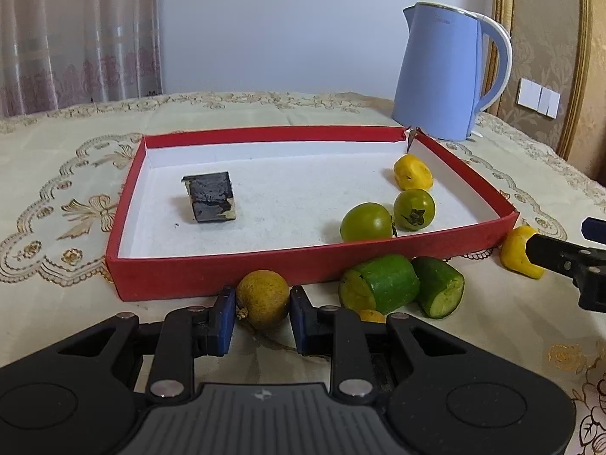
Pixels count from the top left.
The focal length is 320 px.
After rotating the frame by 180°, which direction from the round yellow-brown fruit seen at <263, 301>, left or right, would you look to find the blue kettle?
left
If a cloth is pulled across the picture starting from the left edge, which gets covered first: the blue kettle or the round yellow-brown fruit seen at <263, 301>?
the round yellow-brown fruit
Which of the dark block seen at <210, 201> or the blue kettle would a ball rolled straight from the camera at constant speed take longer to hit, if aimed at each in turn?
the blue kettle
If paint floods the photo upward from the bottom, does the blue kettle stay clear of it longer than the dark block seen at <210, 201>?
yes
